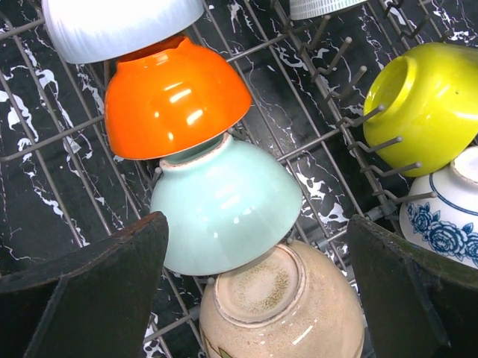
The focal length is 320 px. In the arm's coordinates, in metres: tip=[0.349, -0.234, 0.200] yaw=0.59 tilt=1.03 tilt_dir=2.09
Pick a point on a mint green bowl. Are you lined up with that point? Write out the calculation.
Mint green bowl: at (226, 198)
Spot straight below the gripper: (246, 223)
Offset right in the picture ≈ -0.012 m
Offset up in the picture ≈ 0.016 m
Picture right, in the arm's axes = (cos(yaw), sin(yaw)) = (cos(0.59), sin(0.59)) = (0.831, 0.556)
Picture up, in the arm's axes = (-sin(yaw), cos(yaw)) = (-0.556, 0.831)
Move = offset right × picture right + offset up × picture up = -0.012 × (0.831, 0.556) + 0.016 × (-0.556, 0.831) = (-0.019, 0.007) m
New position = tip + move = (0.349, -0.234) + (-0.019, 0.007) = (0.330, -0.227) m
Length of the move = √((-0.019)² + 0.007²) = 0.02025 m
Lined up (within 0.02 m)? 0.02025 ≥ 0.02, so no
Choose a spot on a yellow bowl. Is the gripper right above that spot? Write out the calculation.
Yellow bowl: at (435, 86)
Spot straight below the gripper: (246, 223)
Offset right in the picture ≈ 0.126 m
Offset up in the picture ≈ 0.093 m
Picture right, in the arm's axes = (cos(yaw), sin(yaw)) = (cos(0.59), sin(0.59)) = (0.831, 0.556)
Picture up, in the arm's axes = (-sin(yaw), cos(yaw)) = (-0.556, 0.831)
Move = offset right × picture right + offset up × picture up = 0.126 × (0.831, 0.556) + 0.093 × (-0.556, 0.831) = (0.053, 0.147) m
New position = tip + move = (0.349, -0.234) + (0.053, 0.147) = (0.402, -0.087) m
Length of the move = √(0.053² + 0.147²) = 0.156 m
Lined up (within 0.02 m)? 0.156 ≥ 0.02, so no
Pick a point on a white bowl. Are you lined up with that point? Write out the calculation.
White bowl: at (98, 30)
Spot straight below the gripper: (246, 223)
Offset right in the picture ≈ -0.097 m
Offset up in the picture ≈ 0.121 m
Picture right, in the arm's axes = (cos(yaw), sin(yaw)) = (cos(0.59), sin(0.59)) = (0.831, 0.556)
Picture up, in the arm's axes = (-sin(yaw), cos(yaw)) = (-0.556, 0.831)
Move = offset right × picture right + offset up × picture up = -0.097 × (0.831, 0.556) + 0.121 × (-0.556, 0.831) = (-0.148, 0.047) m
New position = tip + move = (0.349, -0.234) + (-0.148, 0.047) = (0.201, -0.187) m
Length of the move = √((-0.148)² + 0.047²) = 0.155 m
Lined up (within 0.02 m)? 0.155 ≥ 0.02, so no
